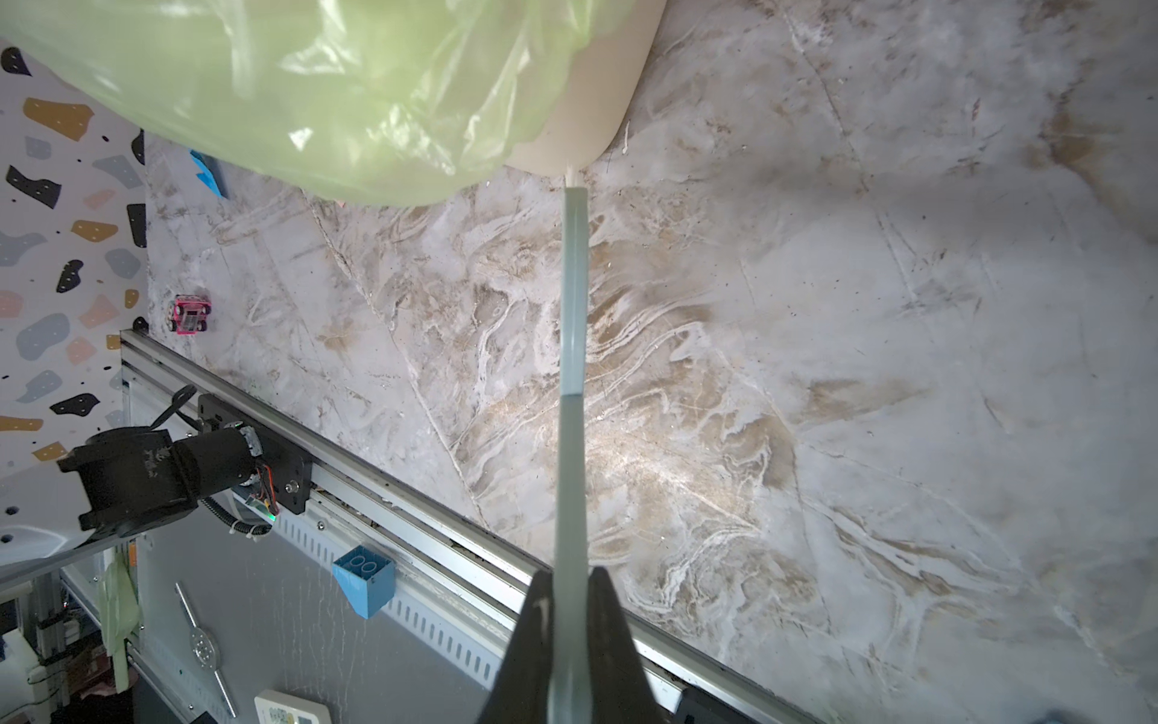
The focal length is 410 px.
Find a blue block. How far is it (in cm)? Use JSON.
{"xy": [363, 569], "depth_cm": 39.5}
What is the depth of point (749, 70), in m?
0.236
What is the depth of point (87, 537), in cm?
33.8
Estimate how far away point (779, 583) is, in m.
0.264
